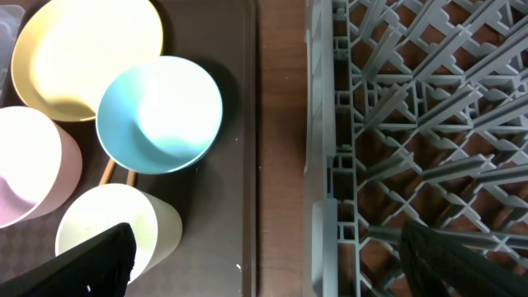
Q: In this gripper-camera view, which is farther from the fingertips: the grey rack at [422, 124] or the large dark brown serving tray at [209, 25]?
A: the large dark brown serving tray
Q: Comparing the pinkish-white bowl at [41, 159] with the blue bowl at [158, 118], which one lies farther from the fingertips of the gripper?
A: the pinkish-white bowl
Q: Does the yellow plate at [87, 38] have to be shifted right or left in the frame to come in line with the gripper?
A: right
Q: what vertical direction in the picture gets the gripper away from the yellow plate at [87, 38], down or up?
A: down
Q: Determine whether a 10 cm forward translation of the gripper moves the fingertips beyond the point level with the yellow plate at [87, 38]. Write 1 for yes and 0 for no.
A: 0
